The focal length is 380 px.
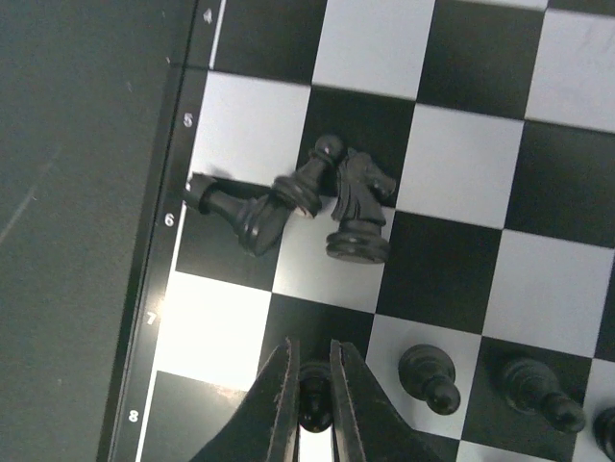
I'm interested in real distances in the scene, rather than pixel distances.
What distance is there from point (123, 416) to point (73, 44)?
0.431 feet

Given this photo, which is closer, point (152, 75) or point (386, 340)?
point (386, 340)

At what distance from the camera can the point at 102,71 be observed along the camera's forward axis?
135 millimetres

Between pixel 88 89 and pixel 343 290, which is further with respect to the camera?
pixel 88 89

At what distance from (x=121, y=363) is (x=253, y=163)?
0.076 m

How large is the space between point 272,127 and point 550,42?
0.084m

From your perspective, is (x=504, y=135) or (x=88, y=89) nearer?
(x=504, y=135)

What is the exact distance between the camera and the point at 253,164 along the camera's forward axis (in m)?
0.115

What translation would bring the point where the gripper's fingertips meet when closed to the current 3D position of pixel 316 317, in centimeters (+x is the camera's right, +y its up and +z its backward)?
(0.1, 0.8, -1.8)

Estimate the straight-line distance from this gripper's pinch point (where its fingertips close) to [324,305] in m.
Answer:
0.021

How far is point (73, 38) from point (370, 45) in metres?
0.108

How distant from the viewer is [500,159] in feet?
0.356

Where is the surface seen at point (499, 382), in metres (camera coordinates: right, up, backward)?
(0.056, -0.043, -0.107)

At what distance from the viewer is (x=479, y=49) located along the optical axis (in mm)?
109

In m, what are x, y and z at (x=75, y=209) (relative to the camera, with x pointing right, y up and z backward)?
(-0.083, 0.008, -0.136)

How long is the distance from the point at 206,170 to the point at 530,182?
9.6 centimetres

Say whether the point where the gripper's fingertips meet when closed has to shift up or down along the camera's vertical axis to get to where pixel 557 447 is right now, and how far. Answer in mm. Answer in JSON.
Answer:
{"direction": "down", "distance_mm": 29}

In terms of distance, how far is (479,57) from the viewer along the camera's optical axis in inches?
4.29

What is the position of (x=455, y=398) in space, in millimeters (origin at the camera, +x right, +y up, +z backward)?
(36, -39, -88)

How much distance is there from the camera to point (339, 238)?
9.9cm

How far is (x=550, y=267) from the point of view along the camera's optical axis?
107 mm

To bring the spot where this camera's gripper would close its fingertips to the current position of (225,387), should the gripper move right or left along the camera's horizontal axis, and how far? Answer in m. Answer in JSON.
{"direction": "left", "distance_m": 0.027}

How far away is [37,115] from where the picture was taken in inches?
5.42

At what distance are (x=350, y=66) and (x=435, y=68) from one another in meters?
0.025

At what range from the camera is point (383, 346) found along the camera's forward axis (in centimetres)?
11.1
